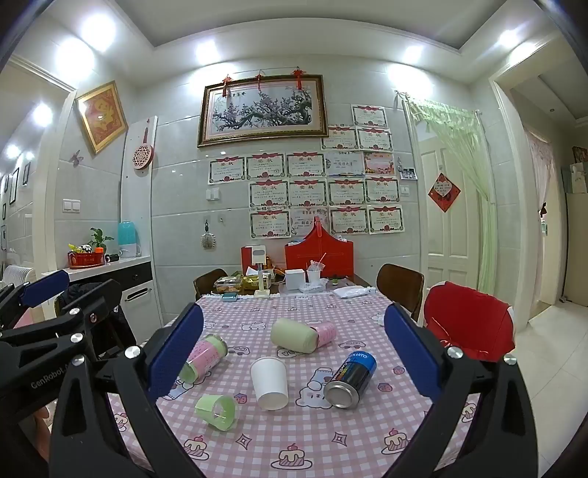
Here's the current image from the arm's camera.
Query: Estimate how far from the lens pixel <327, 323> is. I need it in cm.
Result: 57.6 cm.
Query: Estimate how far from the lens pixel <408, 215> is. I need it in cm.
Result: 152.3 cm.
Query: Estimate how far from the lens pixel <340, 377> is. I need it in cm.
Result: 32.0 cm.
